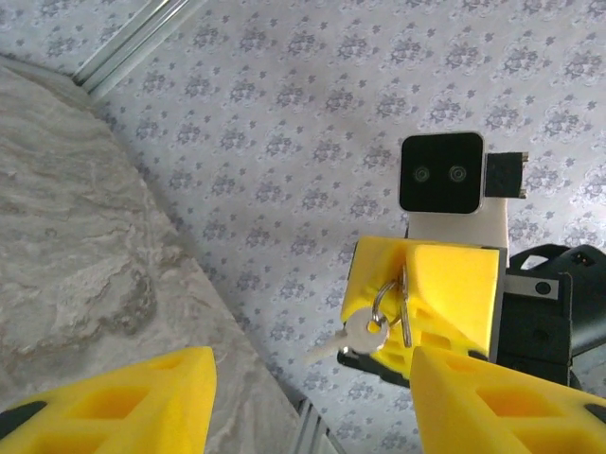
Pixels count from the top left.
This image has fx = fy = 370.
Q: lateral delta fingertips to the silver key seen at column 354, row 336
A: 14 millimetres to the right.
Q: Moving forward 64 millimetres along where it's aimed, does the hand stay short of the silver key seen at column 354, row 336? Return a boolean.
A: False
